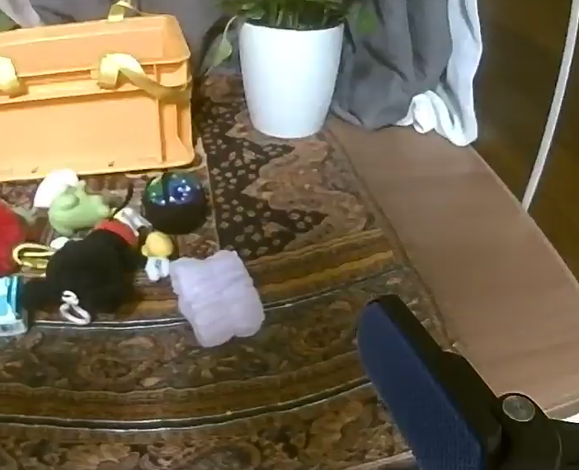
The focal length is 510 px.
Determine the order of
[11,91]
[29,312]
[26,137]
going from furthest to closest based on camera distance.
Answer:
[26,137], [11,91], [29,312]

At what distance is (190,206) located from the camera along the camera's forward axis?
480 mm

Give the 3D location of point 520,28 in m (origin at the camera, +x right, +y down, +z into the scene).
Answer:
(0.298, -0.229, 0.542)

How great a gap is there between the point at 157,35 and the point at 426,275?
468 millimetres

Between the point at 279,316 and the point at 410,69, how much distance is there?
396mm

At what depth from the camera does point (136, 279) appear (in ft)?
1.474

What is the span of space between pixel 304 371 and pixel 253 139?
365mm

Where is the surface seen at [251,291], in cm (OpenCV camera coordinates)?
(-2.9, 4.4, 39.3)

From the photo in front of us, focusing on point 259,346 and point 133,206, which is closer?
point 259,346

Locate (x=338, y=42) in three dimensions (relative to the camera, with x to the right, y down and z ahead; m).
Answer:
(0.070, -0.238, 0.613)

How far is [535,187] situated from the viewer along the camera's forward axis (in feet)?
1.853

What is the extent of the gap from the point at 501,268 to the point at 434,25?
327 mm

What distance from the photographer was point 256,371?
0.389 metres

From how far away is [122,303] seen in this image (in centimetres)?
38.7

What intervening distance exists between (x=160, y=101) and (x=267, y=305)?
0.841ft

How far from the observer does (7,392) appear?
336 mm

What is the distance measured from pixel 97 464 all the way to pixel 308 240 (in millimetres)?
295

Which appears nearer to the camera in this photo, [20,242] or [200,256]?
[20,242]

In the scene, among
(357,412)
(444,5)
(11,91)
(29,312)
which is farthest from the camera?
(444,5)

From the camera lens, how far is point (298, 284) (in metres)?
0.467

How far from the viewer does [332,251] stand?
50.5 centimetres

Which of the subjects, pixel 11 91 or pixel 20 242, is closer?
pixel 20 242

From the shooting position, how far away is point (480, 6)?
608 millimetres
